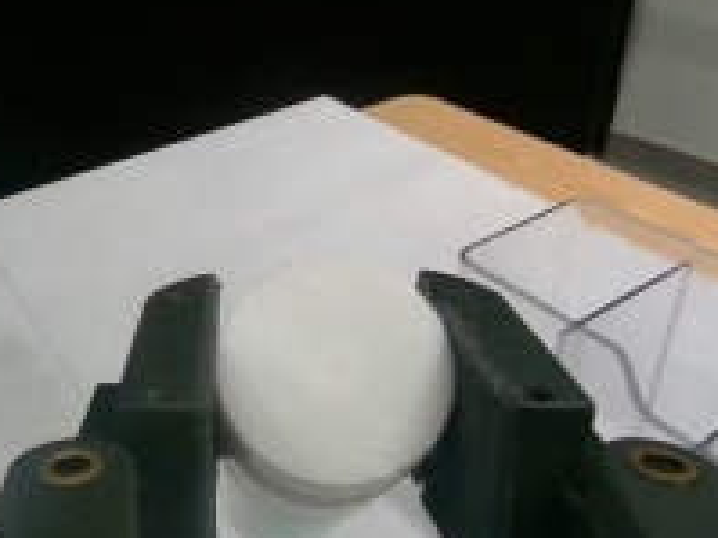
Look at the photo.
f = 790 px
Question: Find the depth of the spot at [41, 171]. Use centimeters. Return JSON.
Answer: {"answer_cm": 94.4}

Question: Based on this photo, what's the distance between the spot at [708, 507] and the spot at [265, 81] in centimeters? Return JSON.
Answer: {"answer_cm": 110.7}

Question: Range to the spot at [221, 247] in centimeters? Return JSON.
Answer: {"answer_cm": 44.9}

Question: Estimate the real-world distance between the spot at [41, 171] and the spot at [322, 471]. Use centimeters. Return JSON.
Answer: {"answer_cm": 95.8}

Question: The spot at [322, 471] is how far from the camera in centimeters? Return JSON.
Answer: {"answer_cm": 8.3}

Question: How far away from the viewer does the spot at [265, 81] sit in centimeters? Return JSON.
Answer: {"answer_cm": 112.5}

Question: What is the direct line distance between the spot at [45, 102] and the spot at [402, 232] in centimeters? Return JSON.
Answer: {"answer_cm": 63.2}

